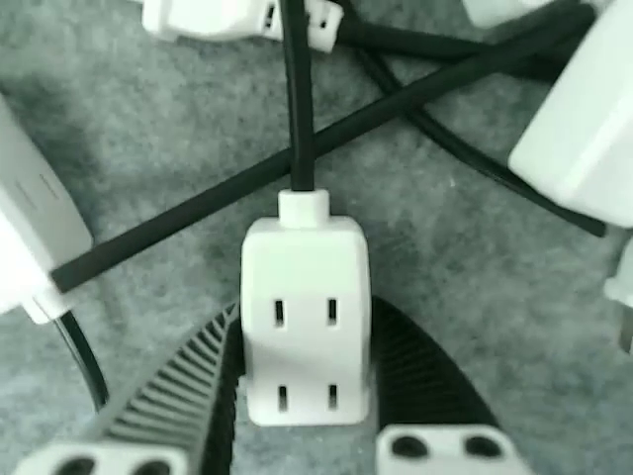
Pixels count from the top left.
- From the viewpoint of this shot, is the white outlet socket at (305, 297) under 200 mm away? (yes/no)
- Yes.
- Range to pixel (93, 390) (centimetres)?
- That's 11.6 cm.
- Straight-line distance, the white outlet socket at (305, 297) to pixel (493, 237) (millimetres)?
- Somewhere around 54 mm.
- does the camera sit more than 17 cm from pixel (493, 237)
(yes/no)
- No.
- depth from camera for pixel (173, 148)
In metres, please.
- It's 0.108 m away.
